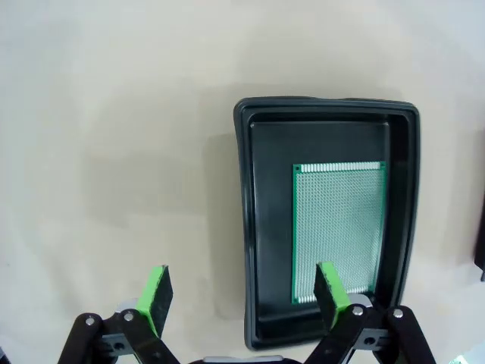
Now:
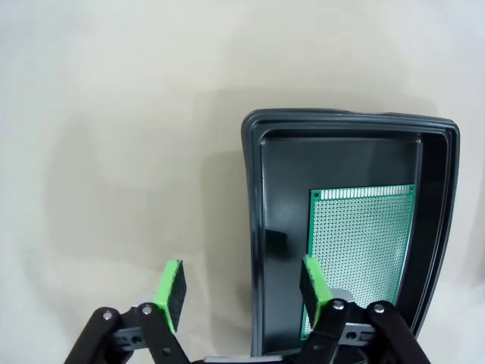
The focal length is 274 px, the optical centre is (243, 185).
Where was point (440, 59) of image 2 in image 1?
[406, 53]
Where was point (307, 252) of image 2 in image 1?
[292, 221]
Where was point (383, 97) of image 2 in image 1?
[353, 87]
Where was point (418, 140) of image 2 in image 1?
[385, 122]
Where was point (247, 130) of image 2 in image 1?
[237, 115]
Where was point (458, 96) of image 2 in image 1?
[425, 85]
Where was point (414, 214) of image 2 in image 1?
[387, 188]
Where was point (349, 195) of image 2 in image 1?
[326, 169]
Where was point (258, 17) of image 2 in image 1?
[246, 26]
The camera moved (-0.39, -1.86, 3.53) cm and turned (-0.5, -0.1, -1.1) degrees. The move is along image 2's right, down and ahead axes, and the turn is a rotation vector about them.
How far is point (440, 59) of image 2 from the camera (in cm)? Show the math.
Same point in image 1: (406, 53)
Lens distortion: too large to triangulate
Depth: about 15.1 cm
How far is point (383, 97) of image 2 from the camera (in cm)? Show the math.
Same point in image 1: (353, 87)
Lens distortion: too large to triangulate
Depth: about 15.3 cm
